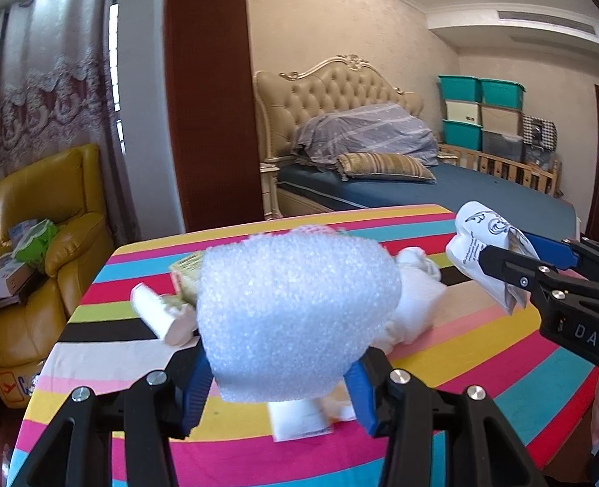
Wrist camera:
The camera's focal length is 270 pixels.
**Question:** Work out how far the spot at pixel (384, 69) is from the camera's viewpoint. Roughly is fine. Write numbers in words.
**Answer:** Two thousand four hundred twenty-one millimetres.

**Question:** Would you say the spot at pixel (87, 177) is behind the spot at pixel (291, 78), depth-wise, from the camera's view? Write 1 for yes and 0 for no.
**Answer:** 0

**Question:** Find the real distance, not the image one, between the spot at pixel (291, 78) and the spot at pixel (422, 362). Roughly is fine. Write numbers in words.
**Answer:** Two thousand two hundred thirty-seven millimetres.

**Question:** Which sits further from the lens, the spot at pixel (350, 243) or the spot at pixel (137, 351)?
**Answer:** The spot at pixel (137, 351).

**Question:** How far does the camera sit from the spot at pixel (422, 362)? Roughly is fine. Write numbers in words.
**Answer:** Two hundred thirty-two millimetres.

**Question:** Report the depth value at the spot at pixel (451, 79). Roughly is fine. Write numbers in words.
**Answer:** Two thousand six hundred forty-seven millimetres.

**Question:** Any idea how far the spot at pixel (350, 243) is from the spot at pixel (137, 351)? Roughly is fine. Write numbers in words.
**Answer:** Two hundred ninety millimetres.

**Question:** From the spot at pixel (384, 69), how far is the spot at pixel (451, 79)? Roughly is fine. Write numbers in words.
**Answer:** One thousand one hundred sixteen millimetres.

